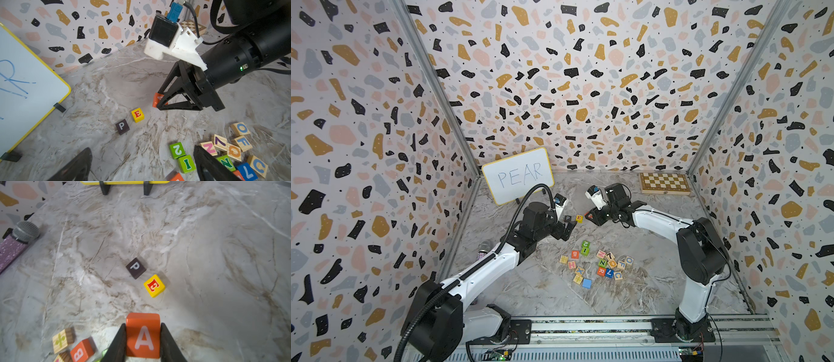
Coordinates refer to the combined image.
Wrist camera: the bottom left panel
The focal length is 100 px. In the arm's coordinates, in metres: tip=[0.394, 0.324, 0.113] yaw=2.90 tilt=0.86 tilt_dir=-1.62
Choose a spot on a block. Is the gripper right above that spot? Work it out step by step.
Block: pixel (143, 337)
Where the gripper would land: (143, 328)
Offset right in the image ≈ 0.001 m
Offset up in the image ≈ -0.006 m
Image right, in the arm's axes = (cos(yaw), sin(yaw)) = (cos(2.90), sin(2.90)) = (-0.971, 0.239)
Image up, in the arm's axes = (-sin(yaw), cos(yaw)) = (-0.239, -0.971)
Move = offset right × image right + offset up × image up = 0.001 × (-0.971, 0.239) + (-0.006) × (-0.239, -0.971) = (0.000, 0.006) m
New position = tip + move = (0.394, 0.324) + (0.000, 0.006) = (0.394, 0.330) m
Distance to move = √(0.000² + 0.006²) = 0.006 m
Lined up (within 0.02 m)? 0.006 < 0.02, so yes
